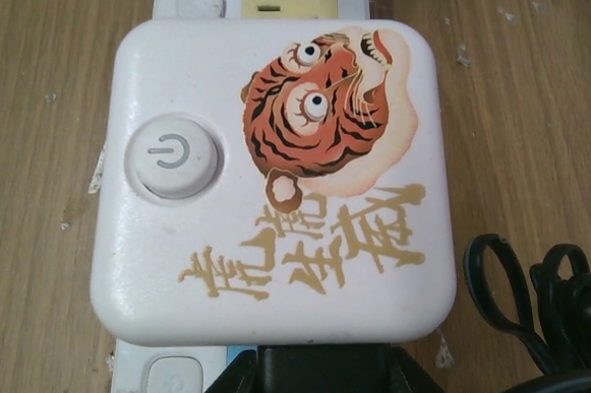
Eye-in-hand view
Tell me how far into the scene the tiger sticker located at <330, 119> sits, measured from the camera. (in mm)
64
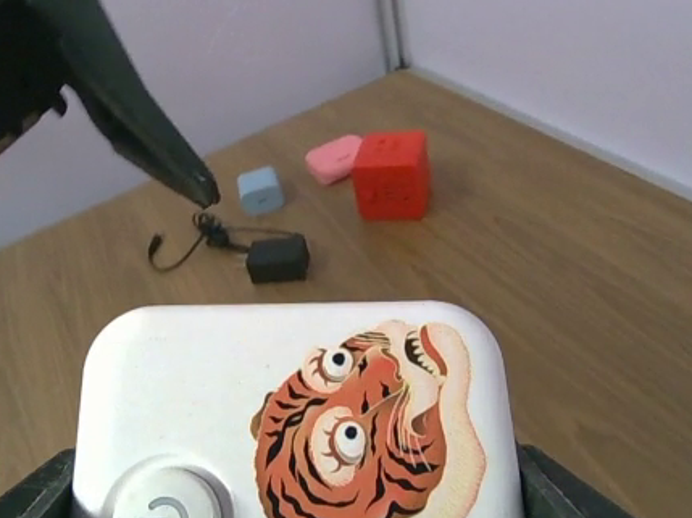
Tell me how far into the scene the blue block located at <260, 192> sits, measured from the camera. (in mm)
634
